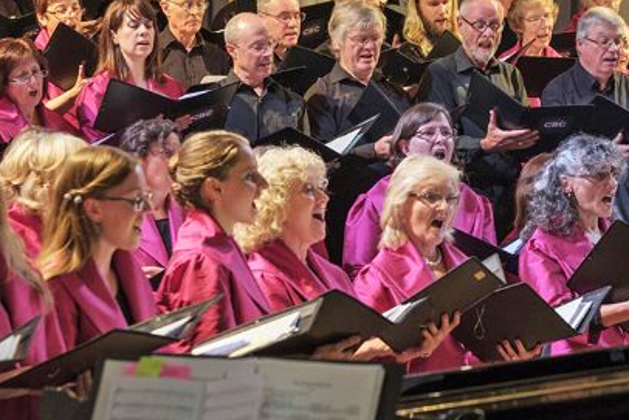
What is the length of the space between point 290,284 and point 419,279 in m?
0.58

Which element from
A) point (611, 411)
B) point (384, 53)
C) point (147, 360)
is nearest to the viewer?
point (147, 360)

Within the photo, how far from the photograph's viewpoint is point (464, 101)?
12.8m

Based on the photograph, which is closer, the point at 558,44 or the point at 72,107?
the point at 72,107

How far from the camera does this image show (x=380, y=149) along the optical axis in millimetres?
11248

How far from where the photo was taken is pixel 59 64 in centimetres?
1196

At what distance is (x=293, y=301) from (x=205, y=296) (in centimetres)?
52

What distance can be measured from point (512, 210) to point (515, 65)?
1.64 m

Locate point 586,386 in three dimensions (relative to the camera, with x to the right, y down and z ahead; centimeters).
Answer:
(44, 29, 600)

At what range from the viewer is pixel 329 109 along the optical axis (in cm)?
1243

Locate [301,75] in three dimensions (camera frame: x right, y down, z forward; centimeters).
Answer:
(-4, -44, 1220)

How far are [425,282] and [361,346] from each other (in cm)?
114

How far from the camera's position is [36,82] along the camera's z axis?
11.3 m

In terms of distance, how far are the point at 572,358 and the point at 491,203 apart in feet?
19.7

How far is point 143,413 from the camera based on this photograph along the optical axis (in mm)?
5024

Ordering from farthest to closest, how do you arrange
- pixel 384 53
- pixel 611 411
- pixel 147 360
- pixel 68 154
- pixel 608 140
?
pixel 384 53, pixel 608 140, pixel 68 154, pixel 611 411, pixel 147 360

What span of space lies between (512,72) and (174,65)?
1.25 metres

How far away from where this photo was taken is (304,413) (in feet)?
16.2

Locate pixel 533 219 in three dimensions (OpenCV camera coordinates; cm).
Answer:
(59, 3, 1001)

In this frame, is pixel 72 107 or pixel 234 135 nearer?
pixel 234 135

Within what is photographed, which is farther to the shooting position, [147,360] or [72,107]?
[72,107]

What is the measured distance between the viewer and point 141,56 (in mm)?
12138

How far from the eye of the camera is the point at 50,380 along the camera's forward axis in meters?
6.32
